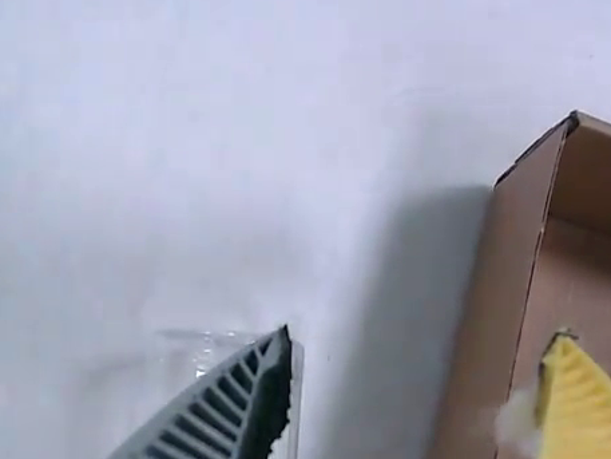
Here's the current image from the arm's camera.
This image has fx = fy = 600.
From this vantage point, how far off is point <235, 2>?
0.237 meters

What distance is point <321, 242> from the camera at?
0.204 meters

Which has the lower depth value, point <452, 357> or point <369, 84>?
Point <452, 357>

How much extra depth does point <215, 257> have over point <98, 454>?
0.026 meters

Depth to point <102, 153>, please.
0.205 meters

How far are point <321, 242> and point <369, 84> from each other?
0.068 meters

